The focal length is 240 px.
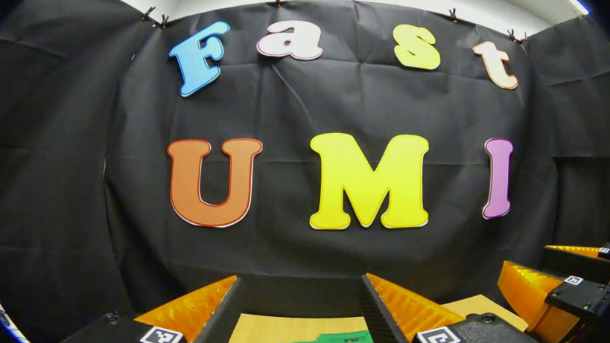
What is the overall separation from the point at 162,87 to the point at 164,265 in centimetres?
69.4

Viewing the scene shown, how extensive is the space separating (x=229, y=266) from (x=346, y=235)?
344 mm

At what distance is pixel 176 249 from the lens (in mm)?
614

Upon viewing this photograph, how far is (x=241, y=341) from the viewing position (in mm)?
483

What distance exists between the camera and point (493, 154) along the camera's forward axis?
1.881 feet

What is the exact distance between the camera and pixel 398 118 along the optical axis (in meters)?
0.634

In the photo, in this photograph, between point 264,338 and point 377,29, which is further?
point 377,29

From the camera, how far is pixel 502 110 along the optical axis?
1.952 feet

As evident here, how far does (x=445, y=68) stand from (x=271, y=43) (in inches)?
23.50

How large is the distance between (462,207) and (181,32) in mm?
1255

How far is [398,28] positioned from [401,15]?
0.101 metres

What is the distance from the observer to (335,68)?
2.182 ft

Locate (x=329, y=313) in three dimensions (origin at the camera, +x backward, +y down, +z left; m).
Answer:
(-0.569, 0.463, -0.070)

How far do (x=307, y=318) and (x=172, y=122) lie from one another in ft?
2.743

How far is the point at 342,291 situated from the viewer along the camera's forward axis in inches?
22.61

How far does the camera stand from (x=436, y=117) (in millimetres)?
627

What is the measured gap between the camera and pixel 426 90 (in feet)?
2.113

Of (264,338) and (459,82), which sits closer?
(264,338)

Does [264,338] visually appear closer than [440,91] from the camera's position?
Yes

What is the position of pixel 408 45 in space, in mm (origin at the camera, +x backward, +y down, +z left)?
(-667, -506, -356)

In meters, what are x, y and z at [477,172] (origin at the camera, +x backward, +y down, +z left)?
(-0.574, -0.006, -0.513)
